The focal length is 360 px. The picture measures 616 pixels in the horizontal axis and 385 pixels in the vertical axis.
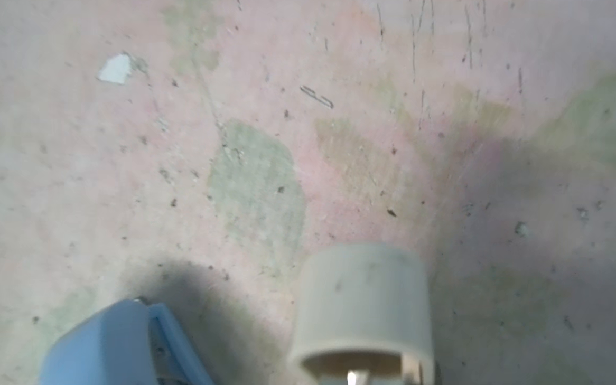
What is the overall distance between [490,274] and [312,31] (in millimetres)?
96

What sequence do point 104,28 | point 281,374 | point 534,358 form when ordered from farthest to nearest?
1. point 104,28
2. point 281,374
3. point 534,358

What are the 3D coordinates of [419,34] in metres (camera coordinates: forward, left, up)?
(0.118, -0.038, 0.049)

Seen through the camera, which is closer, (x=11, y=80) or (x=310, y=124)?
(x=310, y=124)

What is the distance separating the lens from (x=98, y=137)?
147 mm

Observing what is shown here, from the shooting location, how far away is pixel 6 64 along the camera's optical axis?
16.1cm

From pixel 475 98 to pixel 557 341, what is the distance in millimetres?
77

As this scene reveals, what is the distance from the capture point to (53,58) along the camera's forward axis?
156 millimetres

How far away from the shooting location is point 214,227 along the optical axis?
0.13m

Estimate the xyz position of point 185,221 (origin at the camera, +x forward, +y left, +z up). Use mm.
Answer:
(134, 39, -10)

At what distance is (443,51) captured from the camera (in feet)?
0.38

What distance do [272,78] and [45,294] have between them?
105 millimetres

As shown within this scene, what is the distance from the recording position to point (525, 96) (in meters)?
0.10

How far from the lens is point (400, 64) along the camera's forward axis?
119 mm

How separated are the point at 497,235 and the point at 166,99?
120 millimetres

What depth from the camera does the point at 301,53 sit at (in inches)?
5.09

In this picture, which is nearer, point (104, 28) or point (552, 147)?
point (552, 147)

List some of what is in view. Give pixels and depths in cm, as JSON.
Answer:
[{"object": "cream stapler", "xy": [361, 305], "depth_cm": 4.7}]
